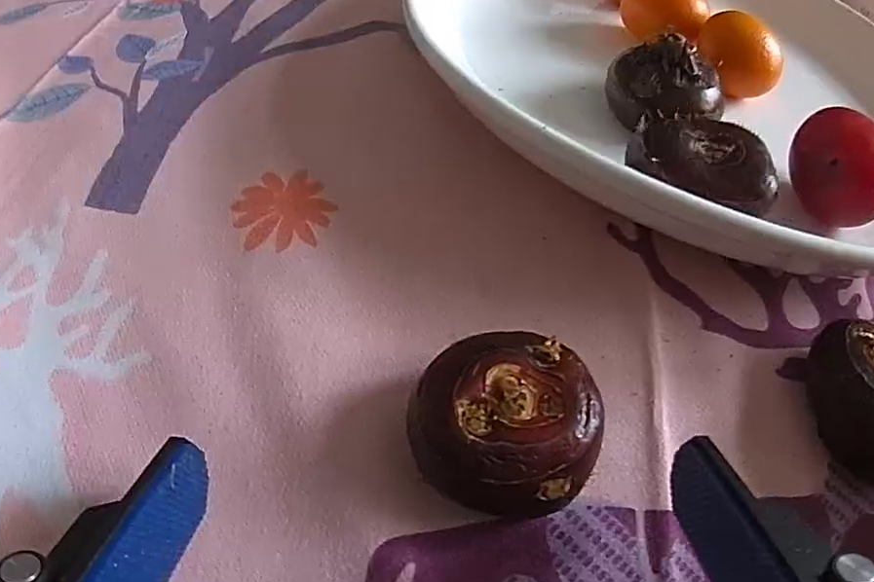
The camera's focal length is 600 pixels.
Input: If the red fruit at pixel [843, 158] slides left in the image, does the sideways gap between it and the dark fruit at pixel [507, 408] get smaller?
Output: yes
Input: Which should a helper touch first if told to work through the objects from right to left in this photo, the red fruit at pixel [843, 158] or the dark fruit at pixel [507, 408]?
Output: the red fruit
